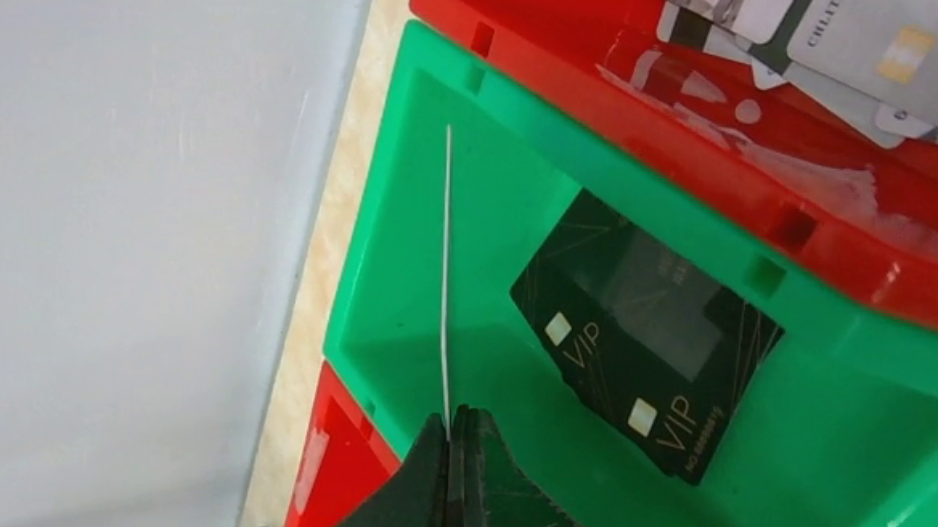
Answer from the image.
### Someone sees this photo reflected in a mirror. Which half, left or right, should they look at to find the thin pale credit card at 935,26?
left

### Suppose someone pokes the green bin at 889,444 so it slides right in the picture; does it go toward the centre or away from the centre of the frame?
away from the centre

